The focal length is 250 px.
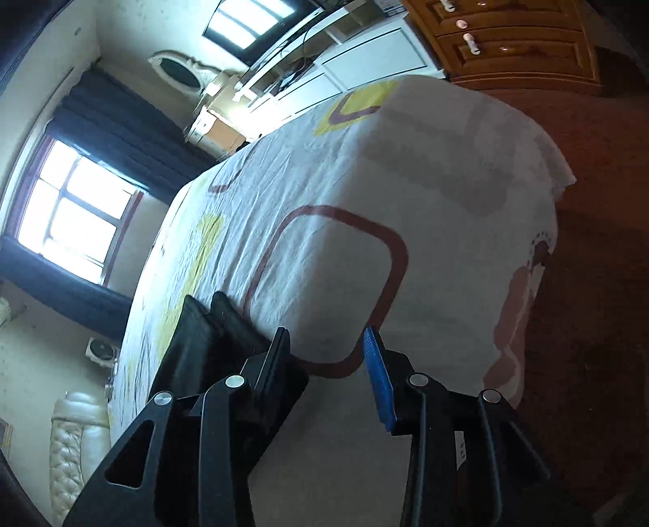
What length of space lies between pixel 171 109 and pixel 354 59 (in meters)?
2.65

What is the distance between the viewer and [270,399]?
0.256 ft

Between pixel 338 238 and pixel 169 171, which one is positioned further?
pixel 169 171

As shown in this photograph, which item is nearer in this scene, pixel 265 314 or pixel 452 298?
pixel 452 298

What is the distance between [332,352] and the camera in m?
0.14

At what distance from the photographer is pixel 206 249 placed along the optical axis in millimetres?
328

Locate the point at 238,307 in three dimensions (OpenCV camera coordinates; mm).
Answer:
(-73, 28, 195)

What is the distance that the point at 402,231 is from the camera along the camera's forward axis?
0.15 metres

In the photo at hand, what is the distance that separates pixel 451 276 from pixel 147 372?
0.54m

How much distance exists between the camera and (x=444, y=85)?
0.553ft

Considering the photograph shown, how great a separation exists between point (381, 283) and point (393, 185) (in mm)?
67

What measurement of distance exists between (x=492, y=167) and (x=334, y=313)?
0.544 ft

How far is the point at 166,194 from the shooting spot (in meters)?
2.39

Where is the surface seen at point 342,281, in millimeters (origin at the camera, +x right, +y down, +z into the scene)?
(9, 5, 149)

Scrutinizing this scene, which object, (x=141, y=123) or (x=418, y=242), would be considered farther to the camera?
(x=141, y=123)

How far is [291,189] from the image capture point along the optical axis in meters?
0.21

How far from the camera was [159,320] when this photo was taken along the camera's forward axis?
1.331 ft

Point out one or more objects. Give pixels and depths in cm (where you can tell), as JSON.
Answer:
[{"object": "folded pants", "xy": [203, 337]}, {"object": "sheet", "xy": [406, 183], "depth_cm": 15.4}, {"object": "wooden dresser", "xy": [507, 41]}]
